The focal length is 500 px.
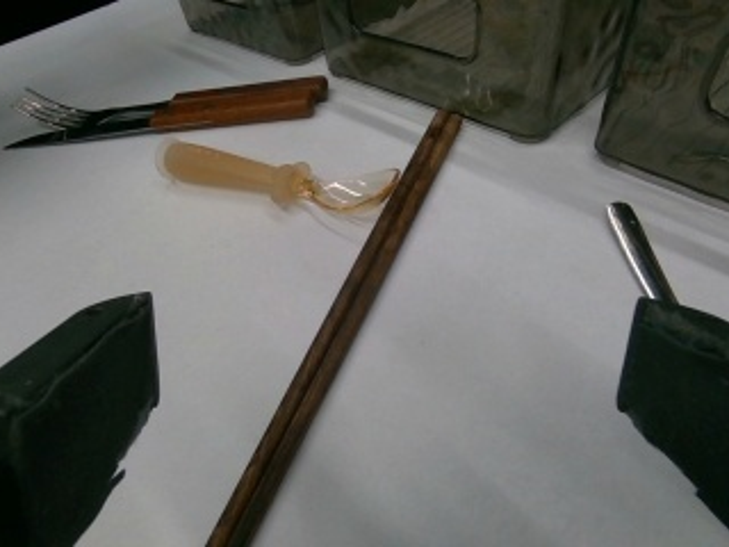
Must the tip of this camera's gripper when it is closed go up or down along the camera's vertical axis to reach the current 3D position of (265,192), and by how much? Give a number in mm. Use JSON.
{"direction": "up", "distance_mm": 44}

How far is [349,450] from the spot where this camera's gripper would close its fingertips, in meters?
0.053

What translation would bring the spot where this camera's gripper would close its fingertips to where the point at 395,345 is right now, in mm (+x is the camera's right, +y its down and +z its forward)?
(7, 17, 51)

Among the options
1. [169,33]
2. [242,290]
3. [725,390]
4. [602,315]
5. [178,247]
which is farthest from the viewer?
[169,33]

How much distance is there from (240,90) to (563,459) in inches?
10.02

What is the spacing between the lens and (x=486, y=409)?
0.145 meters

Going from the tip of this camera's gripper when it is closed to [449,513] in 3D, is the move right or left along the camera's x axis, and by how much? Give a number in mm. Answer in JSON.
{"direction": "right", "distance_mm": 19}

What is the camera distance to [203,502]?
136 mm

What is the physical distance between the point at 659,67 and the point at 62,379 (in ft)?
0.658

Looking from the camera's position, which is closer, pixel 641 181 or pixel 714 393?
pixel 714 393

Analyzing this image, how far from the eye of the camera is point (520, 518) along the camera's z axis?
124mm

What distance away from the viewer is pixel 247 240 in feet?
0.690

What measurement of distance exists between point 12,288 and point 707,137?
0.285 metres

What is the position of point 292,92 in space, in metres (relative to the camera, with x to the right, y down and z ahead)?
(-0.040, -0.101, 0.275)

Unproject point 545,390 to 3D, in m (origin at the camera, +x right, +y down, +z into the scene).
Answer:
(0.052, 0.034, 0.147)

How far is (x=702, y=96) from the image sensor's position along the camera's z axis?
0.172m

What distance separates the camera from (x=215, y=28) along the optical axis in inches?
14.48

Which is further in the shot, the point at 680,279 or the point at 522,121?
the point at 522,121

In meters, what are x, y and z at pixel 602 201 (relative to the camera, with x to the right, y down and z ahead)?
(0.092, -0.028, 0.197)

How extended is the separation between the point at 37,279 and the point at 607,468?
23.1 cm

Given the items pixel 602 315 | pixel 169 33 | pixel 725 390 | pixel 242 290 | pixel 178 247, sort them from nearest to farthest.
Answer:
1. pixel 725 390
2. pixel 602 315
3. pixel 242 290
4. pixel 178 247
5. pixel 169 33

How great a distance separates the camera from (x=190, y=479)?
0.141m

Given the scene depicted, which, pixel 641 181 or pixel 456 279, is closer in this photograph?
pixel 456 279

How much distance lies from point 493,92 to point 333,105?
9.2cm

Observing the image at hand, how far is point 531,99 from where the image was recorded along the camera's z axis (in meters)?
0.216

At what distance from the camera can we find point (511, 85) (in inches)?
8.56

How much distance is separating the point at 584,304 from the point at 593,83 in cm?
12.5
